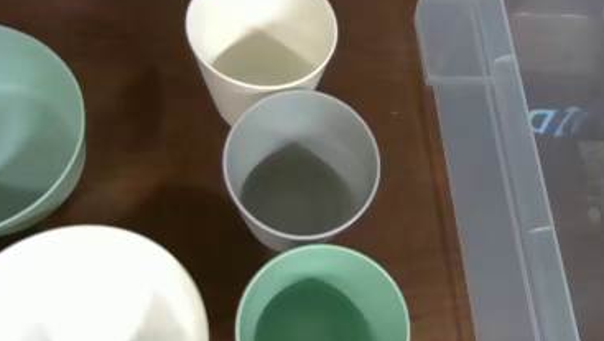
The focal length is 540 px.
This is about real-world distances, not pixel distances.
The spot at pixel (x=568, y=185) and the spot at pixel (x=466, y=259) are 11.3 centimetres apart.
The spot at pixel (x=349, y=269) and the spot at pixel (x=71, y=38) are 24.2 centimetres apart.
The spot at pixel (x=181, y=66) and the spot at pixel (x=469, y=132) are 19.6 centimetres apart.
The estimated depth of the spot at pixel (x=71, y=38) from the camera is 37.3 centimetres.
